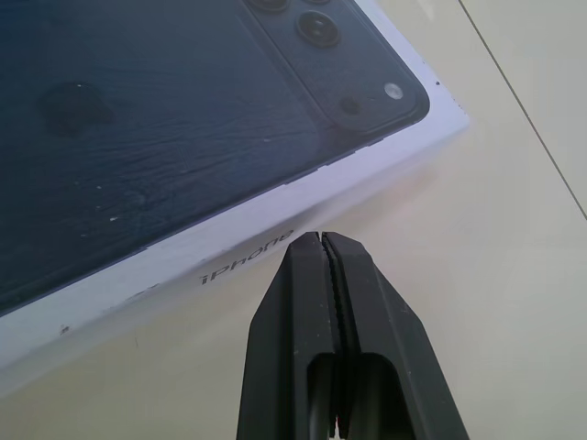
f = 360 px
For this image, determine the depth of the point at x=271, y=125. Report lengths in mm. 95 millimetres
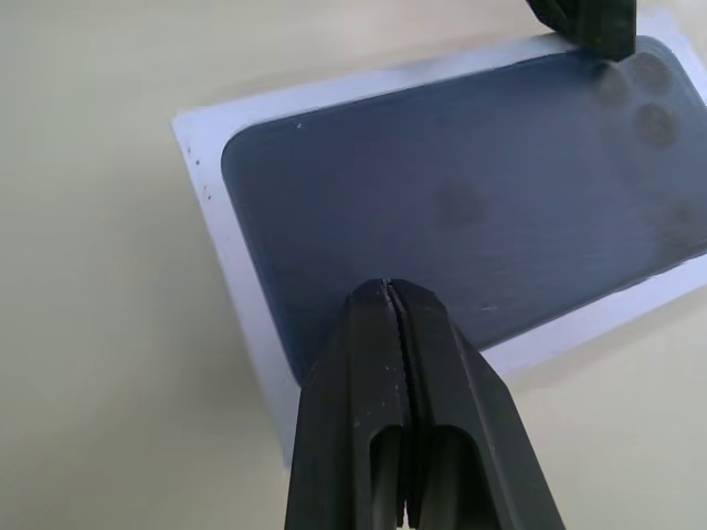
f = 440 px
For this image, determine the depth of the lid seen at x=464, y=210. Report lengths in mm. 112 millimetres
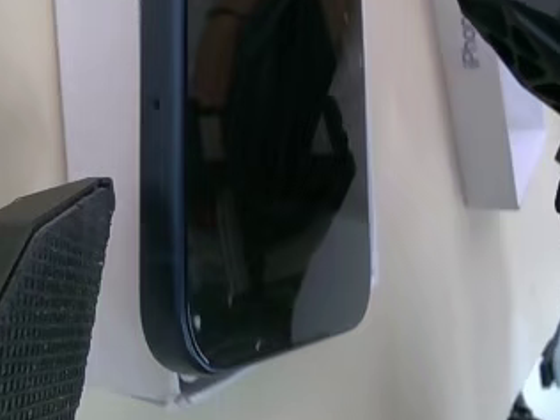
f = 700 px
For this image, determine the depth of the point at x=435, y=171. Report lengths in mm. 305 millimetres
